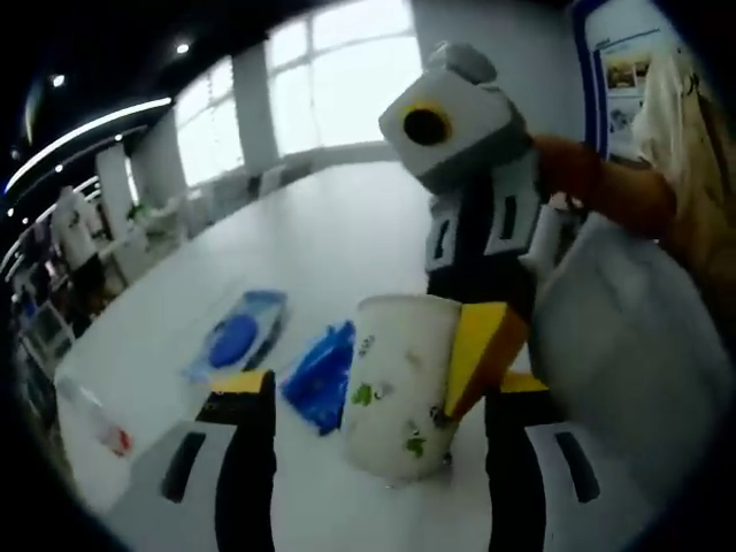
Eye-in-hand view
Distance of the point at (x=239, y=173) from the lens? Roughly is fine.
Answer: 212 cm
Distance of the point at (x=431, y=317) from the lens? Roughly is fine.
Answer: 10 cm
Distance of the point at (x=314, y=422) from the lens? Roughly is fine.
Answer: 21 cm
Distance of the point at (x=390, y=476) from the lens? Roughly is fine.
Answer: 7 cm
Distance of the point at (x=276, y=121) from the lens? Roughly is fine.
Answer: 229 cm
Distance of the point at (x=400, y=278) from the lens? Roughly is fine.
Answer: 43 cm
